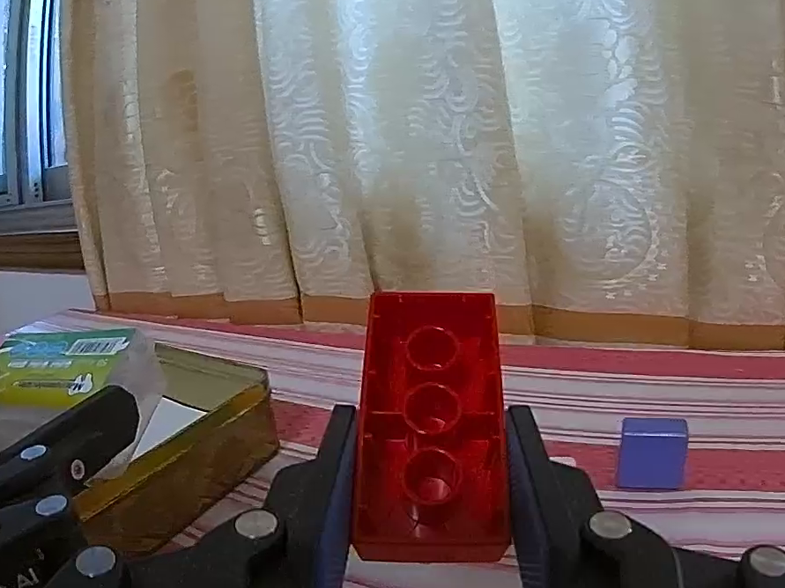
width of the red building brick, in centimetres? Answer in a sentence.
A grasp on the red building brick requires a jaw opening of about 3.1 centimeters.

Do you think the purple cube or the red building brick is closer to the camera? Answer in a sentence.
Of the purple cube and the red building brick, nearest the camera position is the red building brick.

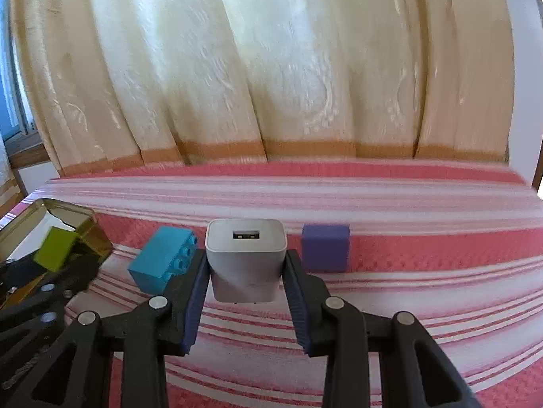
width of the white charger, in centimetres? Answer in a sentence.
A grasp on the white charger requires a jaw opening of about 3.4 centimeters.

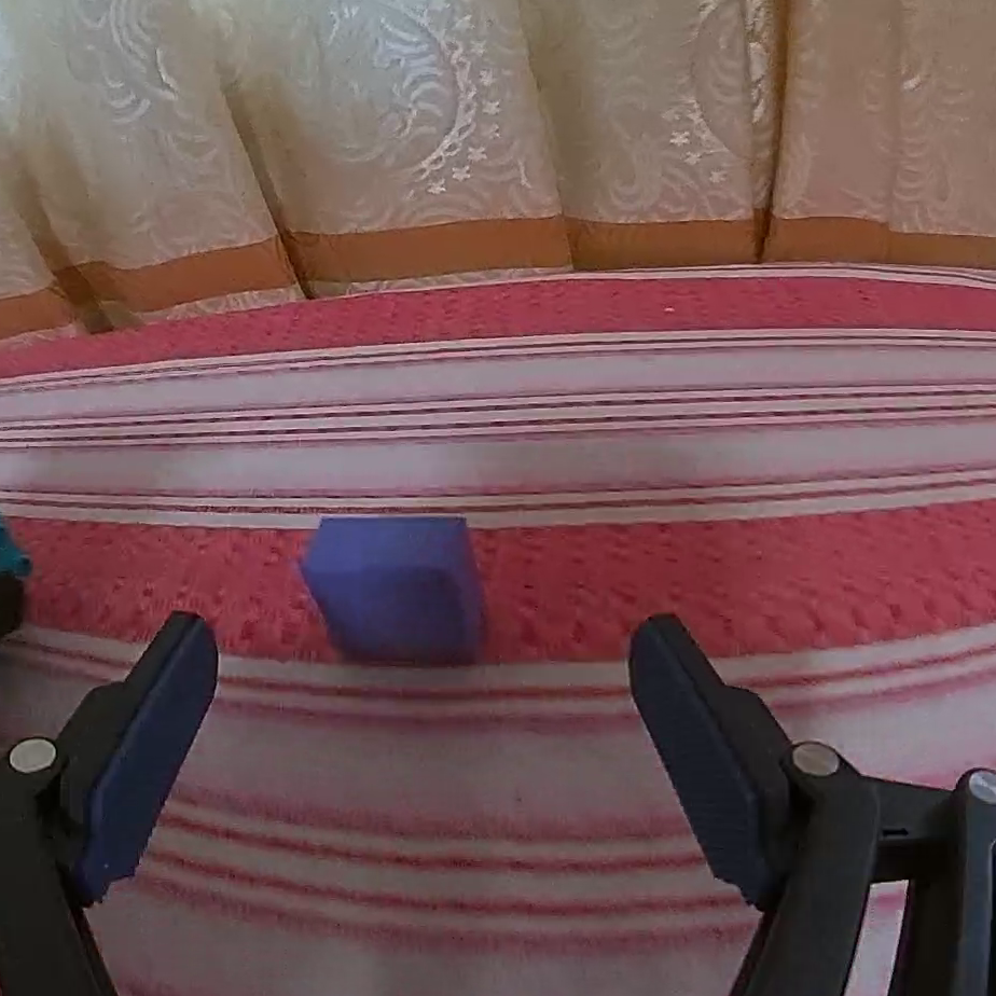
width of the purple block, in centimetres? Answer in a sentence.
A grasp on the purple block requires a jaw opening of about 4.2 centimeters.

